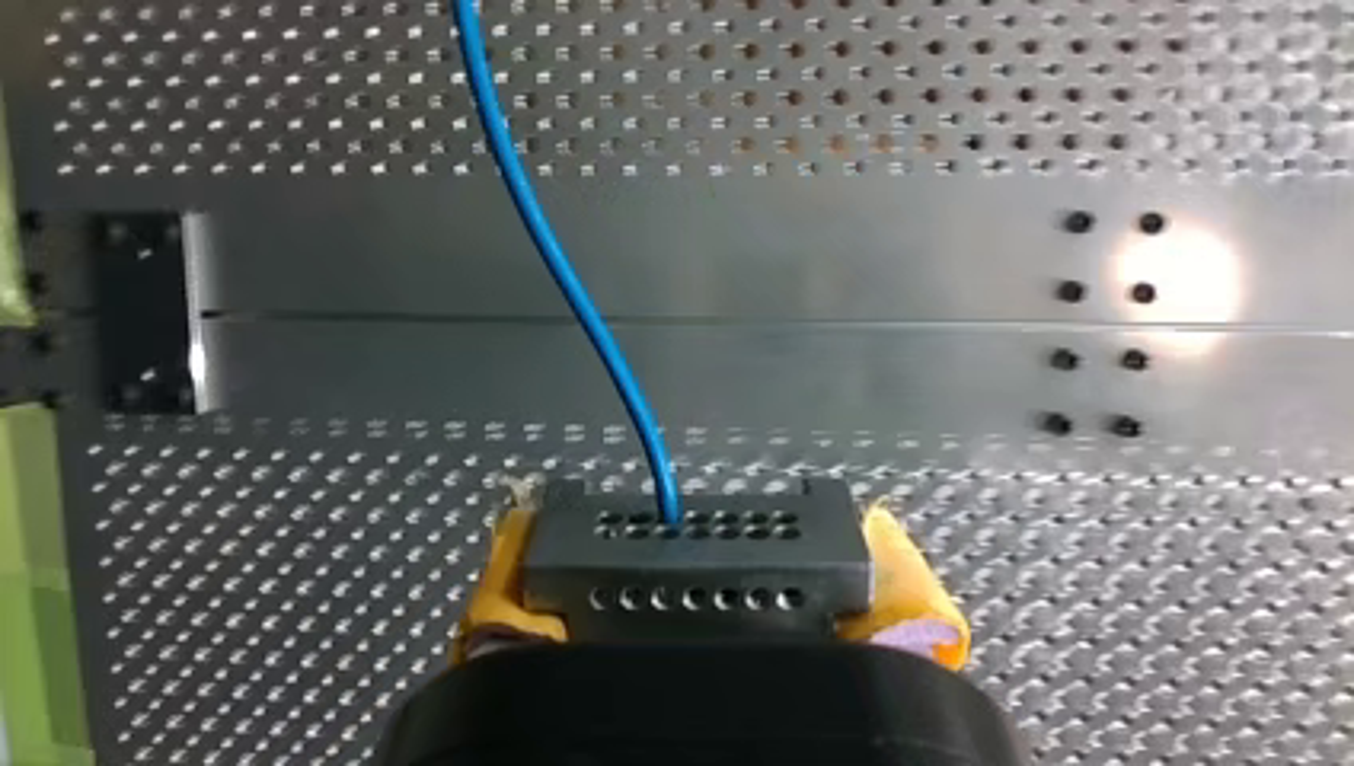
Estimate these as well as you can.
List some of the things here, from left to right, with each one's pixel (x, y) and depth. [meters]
1. green tape: [14, 304], 0.485 m
2. green tape: [43, 706], 0.531 m
3. black metal bracket: [138, 282], 0.473 m

